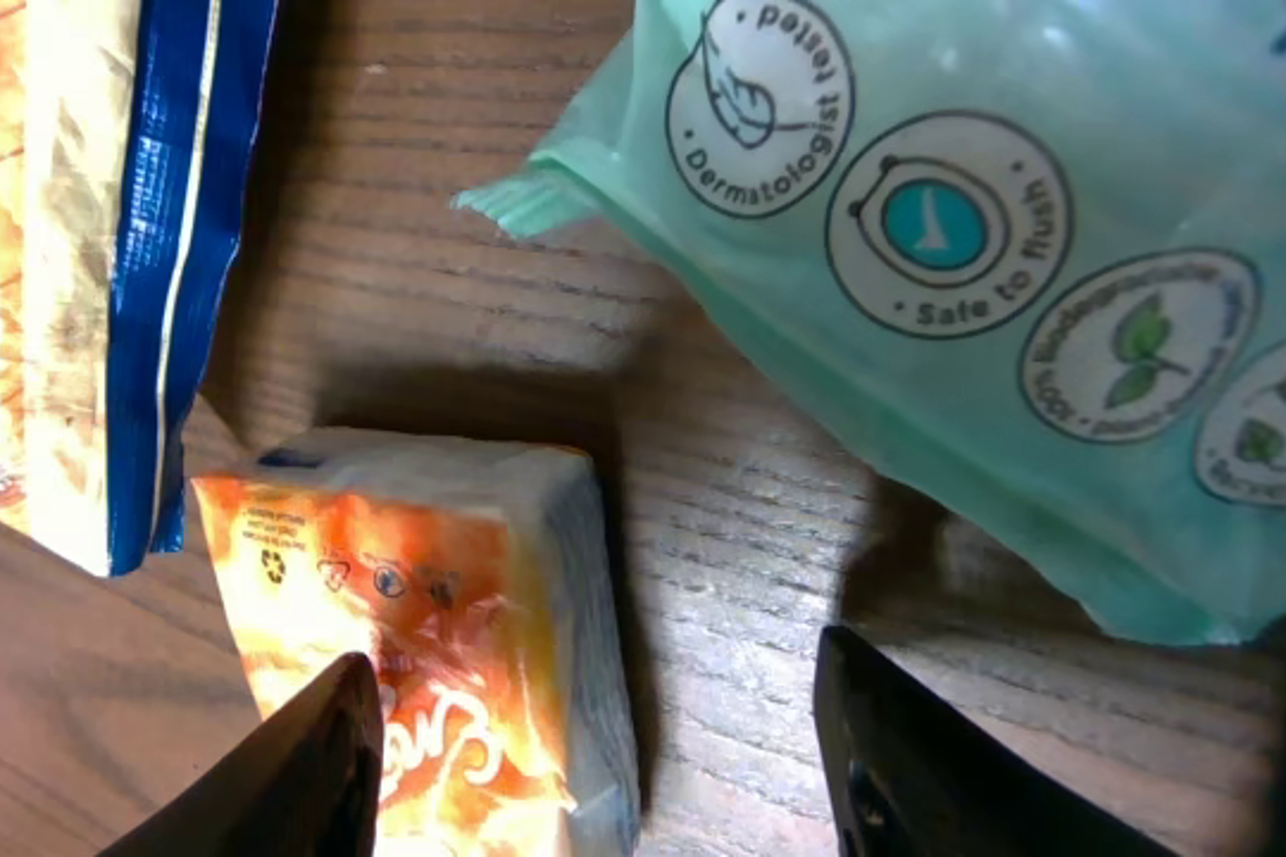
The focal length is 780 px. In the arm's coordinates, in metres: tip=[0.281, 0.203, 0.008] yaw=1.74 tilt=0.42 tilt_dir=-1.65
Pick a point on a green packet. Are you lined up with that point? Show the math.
Green packet: pixel (989, 201)
Spot straight below the gripper: (575, 708)
Error right in the image ≈ 0.035 m
Error up in the image ≈ 0.062 m
Image right, in the arm's axes = (cos(yaw), sin(yaw)) = (cos(1.74), sin(1.74)) = (-0.168, 0.986)
Image up, in the arm's axes = (-sin(yaw), cos(yaw)) = (-0.986, -0.168)
Move = error right × image right + error up × image up = 0.035 × (-0.168, 0.986) + 0.062 × (-0.986, -0.168) = (-0.067, 0.024) m
Goal = tip + move = (0.281, 0.203) + (-0.067, 0.024) = (0.214, 0.227) m
Length of the move = √((-0.067)² + 0.024²) = 0.071 m
Lined up (within 0.02 m)? 0.071 ≥ 0.02, so no
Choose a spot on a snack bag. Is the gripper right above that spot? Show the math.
Snack bag: pixel (406, 548)
Spot straight below the gripper: (575, 708)
Error right in the image ≈ -0.018 m
Error up in the image ≈ 0.021 m
Image right, in the arm's axes = (cos(yaw), sin(yaw)) = (cos(1.74), sin(1.74)) = (-0.168, 0.986)
Image up, in the arm's axes = (-sin(yaw), cos(yaw)) = (-0.986, -0.168)
Move = error right × image right + error up × image up = -0.018 × (-0.168, 0.986) + 0.021 × (-0.986, -0.168) = (-0.018, -0.021) m
Goal = tip + move = (0.281, 0.203) + (-0.018, -0.021) = (0.263, 0.182) m
Length of the move = √((-0.018)² + (-0.021)²) = 0.028 m
Lined up (within 0.02 m)? 0.028 ≥ 0.02, so no
